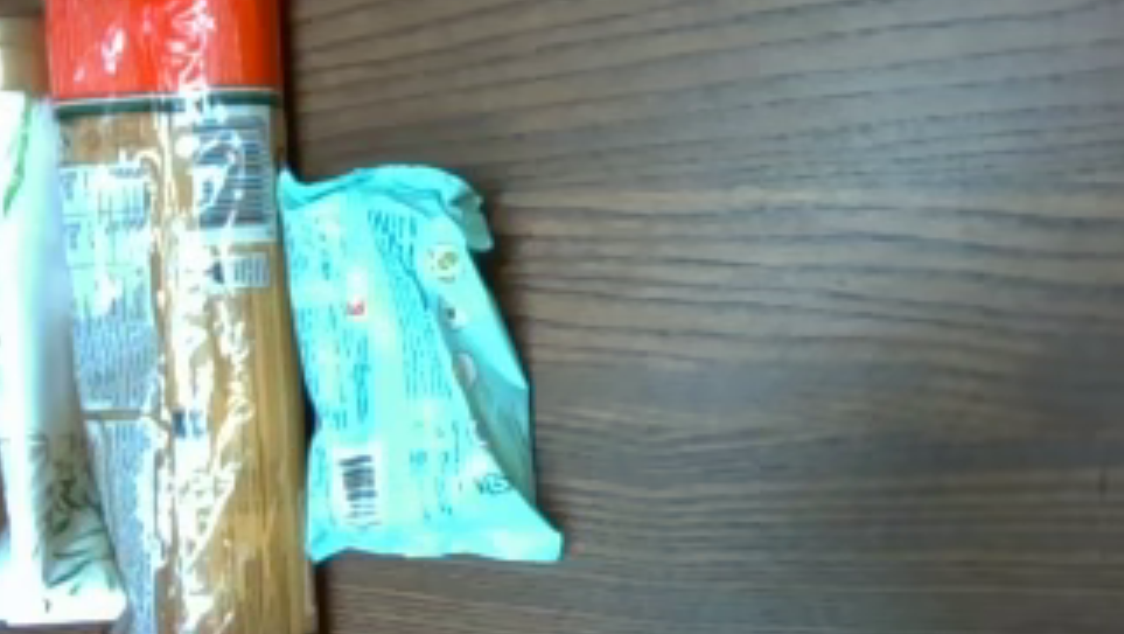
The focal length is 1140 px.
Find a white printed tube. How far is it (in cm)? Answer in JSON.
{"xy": [50, 586], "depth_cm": 37.3}
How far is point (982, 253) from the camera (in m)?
0.33
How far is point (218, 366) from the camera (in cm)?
36.3
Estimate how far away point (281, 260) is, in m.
0.37
